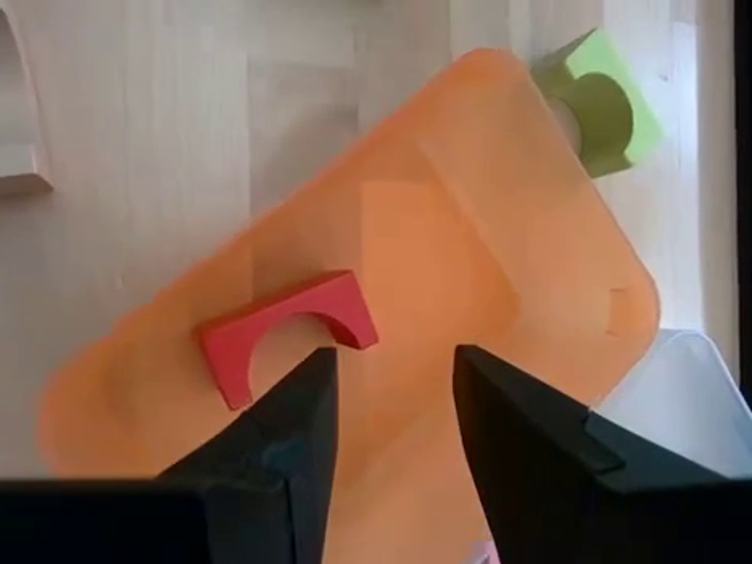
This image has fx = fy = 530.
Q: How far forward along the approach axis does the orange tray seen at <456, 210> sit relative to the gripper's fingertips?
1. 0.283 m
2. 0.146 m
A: 2. 0.146 m
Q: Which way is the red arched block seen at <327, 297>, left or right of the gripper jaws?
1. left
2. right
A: 1. left
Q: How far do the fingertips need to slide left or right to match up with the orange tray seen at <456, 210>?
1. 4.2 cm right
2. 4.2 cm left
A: 1. 4.2 cm right
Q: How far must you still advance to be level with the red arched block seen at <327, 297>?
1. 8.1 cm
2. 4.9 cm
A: 1. 8.1 cm
